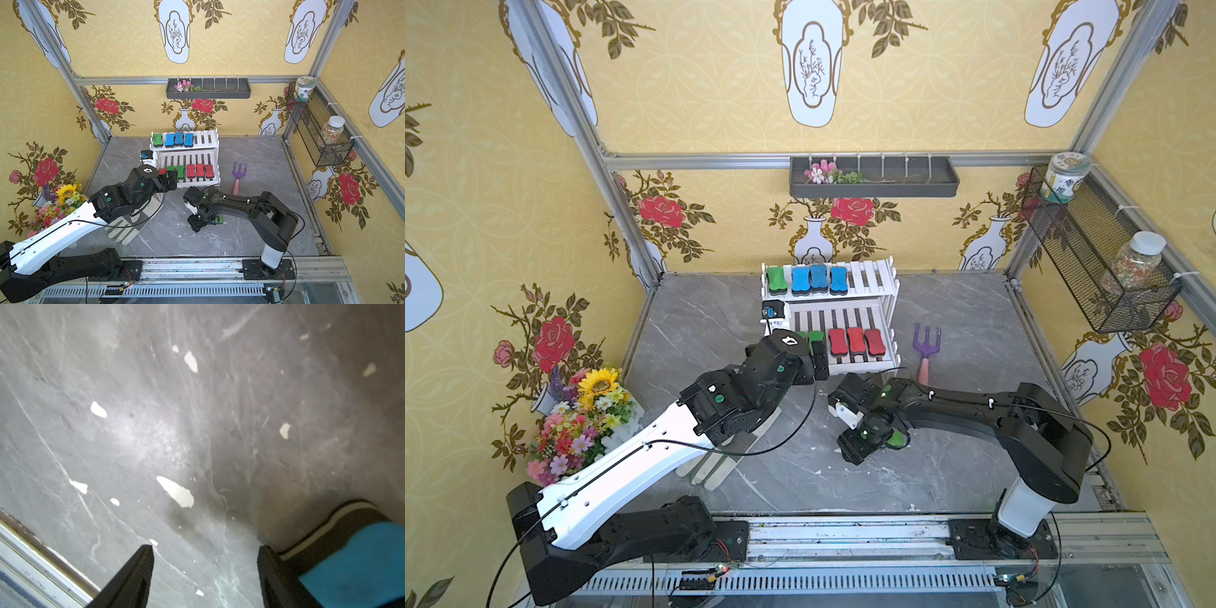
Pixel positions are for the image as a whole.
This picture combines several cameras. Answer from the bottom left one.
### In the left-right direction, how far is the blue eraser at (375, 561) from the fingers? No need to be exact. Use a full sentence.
Taken left-right from the claw, the blue eraser at (375, 561) is located 8 centimetres to the right.

